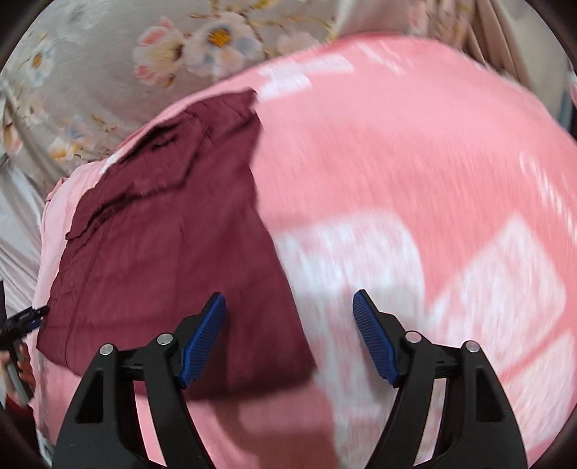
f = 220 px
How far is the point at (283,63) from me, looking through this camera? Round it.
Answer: 0.48 m
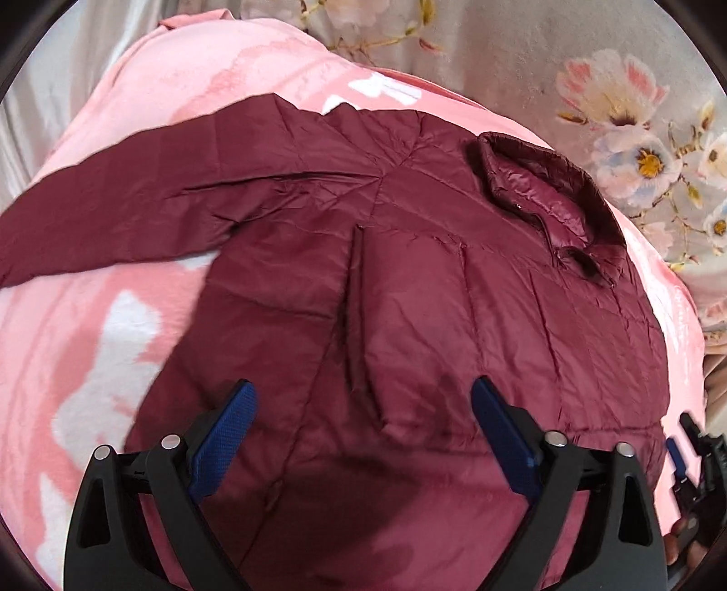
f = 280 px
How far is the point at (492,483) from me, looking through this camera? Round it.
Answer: 0.12 m
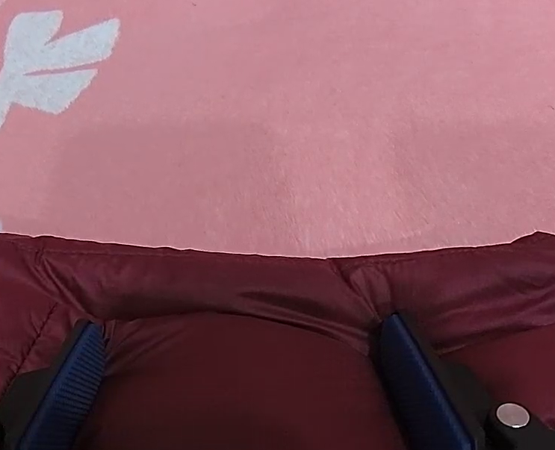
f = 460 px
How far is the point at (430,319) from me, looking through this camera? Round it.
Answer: 0.11 m
